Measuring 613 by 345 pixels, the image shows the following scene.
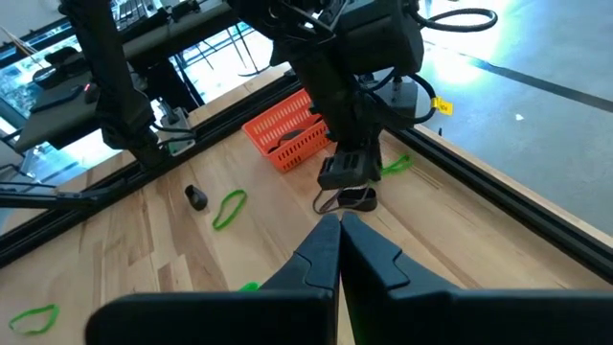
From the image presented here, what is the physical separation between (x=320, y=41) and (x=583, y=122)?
1.709 metres

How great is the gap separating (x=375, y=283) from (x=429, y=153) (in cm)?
39.0

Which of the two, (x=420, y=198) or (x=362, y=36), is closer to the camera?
(x=362, y=36)

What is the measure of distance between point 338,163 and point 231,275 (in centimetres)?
20.6

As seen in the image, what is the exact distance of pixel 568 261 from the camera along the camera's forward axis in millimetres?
298

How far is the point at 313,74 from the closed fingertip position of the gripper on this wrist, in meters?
0.232

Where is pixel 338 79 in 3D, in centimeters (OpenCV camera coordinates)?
(2.6, -9.5, 31.5)

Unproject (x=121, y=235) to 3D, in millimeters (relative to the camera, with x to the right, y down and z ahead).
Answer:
(-325, 106, 522)

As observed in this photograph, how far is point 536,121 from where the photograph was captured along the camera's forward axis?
1515mm

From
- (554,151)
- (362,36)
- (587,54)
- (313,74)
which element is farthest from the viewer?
(587,54)

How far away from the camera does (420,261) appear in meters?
0.342

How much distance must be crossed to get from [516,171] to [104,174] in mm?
1519

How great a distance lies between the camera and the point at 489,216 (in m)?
0.352

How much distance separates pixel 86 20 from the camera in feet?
1.220

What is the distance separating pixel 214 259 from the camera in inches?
16.89

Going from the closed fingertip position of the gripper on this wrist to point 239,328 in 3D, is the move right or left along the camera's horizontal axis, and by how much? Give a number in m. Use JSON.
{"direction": "left", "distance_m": 0.019}

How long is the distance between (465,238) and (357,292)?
312 millimetres

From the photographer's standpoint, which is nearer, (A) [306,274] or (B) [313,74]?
(A) [306,274]

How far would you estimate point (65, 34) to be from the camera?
7.749 feet

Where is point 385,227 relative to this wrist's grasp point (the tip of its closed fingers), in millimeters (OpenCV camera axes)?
(78, 49, 274)

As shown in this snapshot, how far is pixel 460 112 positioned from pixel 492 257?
158.4 cm

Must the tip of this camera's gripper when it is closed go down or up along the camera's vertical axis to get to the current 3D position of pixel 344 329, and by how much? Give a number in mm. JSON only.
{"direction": "down", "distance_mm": 142}

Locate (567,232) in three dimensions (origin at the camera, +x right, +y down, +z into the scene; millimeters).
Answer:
(248, 58, 301)

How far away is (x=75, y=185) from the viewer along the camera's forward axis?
2.236 ft

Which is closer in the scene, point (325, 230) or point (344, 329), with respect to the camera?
point (325, 230)

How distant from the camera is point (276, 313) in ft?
0.113

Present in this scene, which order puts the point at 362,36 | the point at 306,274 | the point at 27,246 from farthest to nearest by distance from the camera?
the point at 27,246, the point at 362,36, the point at 306,274
